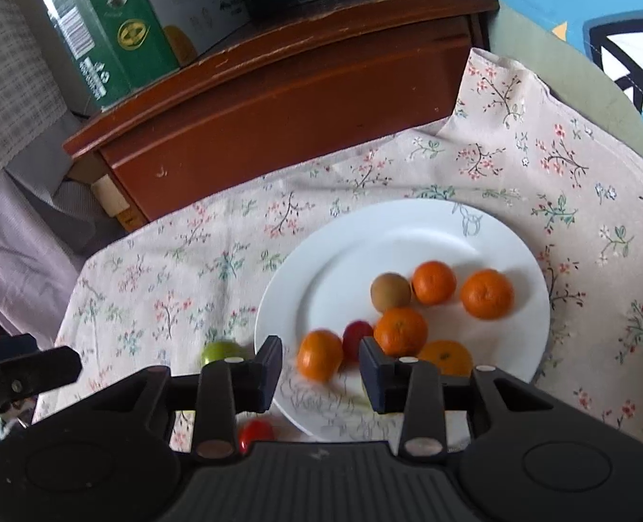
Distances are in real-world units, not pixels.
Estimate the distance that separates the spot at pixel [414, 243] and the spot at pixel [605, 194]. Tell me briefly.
~15.8 cm
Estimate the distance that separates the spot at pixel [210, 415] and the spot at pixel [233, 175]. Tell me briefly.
~35.9 cm
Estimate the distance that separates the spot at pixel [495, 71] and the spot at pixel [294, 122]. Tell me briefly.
~20.9 cm
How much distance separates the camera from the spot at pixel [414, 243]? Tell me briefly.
27.4 cm or so.
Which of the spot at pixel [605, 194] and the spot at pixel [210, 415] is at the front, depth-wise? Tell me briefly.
Should be the spot at pixel [210, 415].
